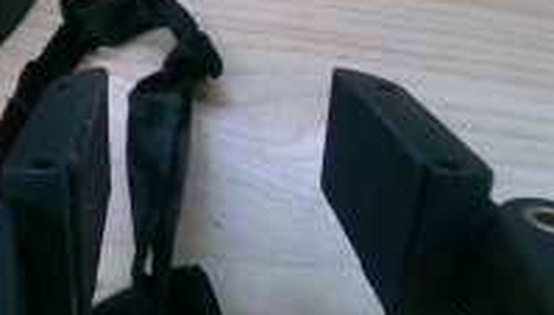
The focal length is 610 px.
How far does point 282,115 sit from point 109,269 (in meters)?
0.060

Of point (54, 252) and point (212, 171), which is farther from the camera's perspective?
point (212, 171)

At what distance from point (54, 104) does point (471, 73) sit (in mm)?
121

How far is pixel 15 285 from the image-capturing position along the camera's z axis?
5.8 centimetres

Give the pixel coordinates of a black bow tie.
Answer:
[148, 182]

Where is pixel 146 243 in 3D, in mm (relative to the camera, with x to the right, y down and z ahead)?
(-28, 18, 127)

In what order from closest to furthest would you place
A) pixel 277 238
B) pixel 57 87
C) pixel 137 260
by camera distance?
pixel 57 87
pixel 137 260
pixel 277 238

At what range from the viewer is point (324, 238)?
15.3cm

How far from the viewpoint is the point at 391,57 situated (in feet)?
0.571

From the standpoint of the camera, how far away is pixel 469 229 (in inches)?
3.14

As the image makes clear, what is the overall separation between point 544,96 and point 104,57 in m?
0.120

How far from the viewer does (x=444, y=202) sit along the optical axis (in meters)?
0.078

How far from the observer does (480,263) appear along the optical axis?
0.078 meters

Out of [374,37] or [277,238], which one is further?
[374,37]

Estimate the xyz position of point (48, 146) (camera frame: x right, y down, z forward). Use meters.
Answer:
(-0.030, -0.001, 0.076)

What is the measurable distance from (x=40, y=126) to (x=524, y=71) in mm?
136

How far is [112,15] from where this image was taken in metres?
0.165

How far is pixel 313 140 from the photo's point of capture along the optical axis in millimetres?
163
